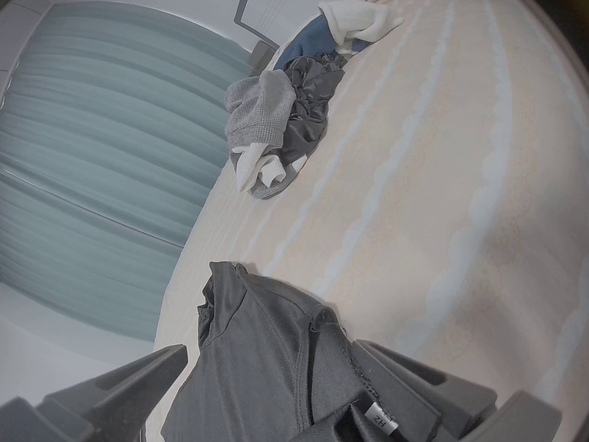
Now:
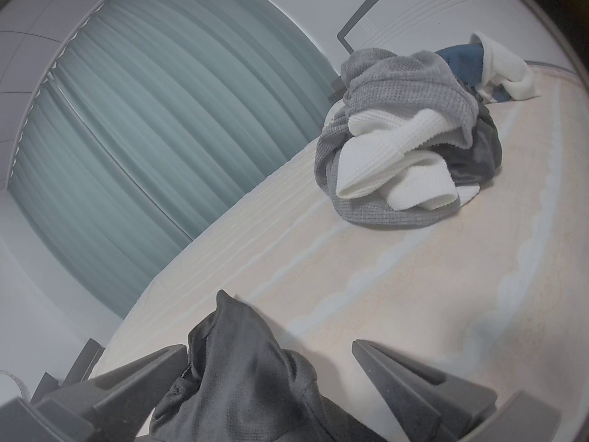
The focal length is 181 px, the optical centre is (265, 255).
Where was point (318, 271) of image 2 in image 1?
[248, 230]
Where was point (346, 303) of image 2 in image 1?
[256, 239]
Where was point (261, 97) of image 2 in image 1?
[188, 100]
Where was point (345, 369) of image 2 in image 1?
[257, 263]
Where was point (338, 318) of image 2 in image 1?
[254, 247]
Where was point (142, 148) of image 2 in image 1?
[105, 189]
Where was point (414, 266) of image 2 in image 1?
[276, 212]
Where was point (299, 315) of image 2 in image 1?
[243, 253]
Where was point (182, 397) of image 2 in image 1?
[209, 319]
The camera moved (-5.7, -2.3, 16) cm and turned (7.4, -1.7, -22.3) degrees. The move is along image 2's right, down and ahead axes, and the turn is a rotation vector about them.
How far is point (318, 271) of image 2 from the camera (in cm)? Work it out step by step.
In image 1: (248, 230)
Lens distortion: small
With the camera's turn undone = (248, 230) rotated by (-7.4, 1.7, 22.3) degrees = (260, 249)
Shift in x = 260 - 318 = -58 px
Pixels from centre = 260 - 265 = -5 px
Depth = (focal length · move right - pixels from centre · move ahead) / shift = (181 · (-5.7) - (-5) · 16) / (-58) = (-1031.7 - (-80)) / (-58) = -951.7 / (-58) = 16.4 cm
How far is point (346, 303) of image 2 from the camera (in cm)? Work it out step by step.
In image 1: (256, 239)
Lens distortion: too large to triangulate
Estimated depth ≈ 11.5 cm
